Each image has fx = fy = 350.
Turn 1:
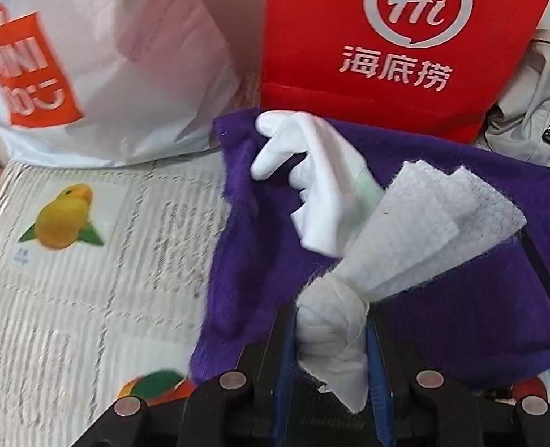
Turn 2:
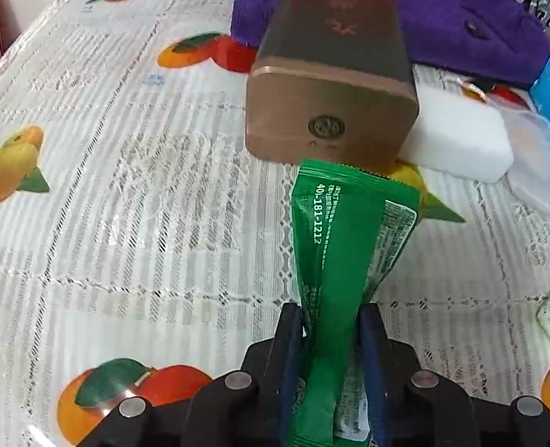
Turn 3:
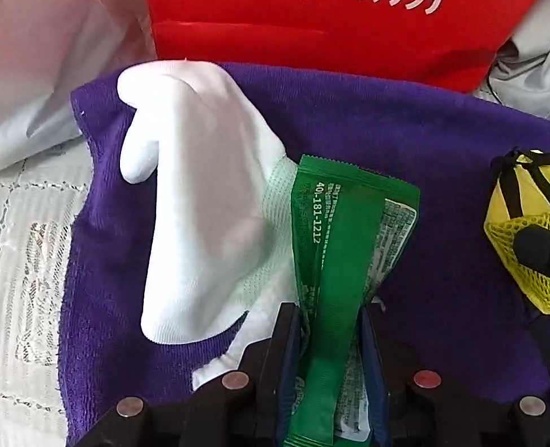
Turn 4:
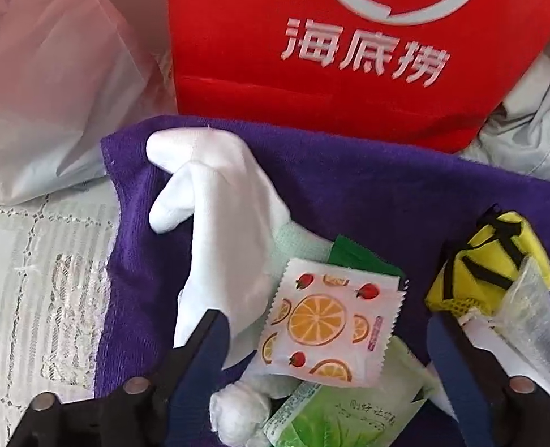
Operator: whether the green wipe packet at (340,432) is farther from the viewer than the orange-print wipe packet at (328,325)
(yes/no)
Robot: no
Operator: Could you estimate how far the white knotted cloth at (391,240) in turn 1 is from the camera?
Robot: 4.3 inches
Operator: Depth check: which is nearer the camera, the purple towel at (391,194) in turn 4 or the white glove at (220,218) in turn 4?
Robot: the white glove
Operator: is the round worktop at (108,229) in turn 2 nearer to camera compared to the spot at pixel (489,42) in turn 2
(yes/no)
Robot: yes
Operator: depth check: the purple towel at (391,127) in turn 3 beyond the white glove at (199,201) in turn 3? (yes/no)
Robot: yes
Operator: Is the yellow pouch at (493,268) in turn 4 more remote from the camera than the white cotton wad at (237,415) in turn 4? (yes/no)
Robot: yes
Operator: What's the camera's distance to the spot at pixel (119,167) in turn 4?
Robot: 7.0 inches
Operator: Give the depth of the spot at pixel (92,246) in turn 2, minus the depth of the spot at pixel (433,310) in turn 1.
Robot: -3.0 inches
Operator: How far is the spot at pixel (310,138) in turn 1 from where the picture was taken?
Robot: 8.4 inches
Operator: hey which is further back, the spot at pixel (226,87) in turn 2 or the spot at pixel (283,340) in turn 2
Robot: the spot at pixel (226,87) in turn 2
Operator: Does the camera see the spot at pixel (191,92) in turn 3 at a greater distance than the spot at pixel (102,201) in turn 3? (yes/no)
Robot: no
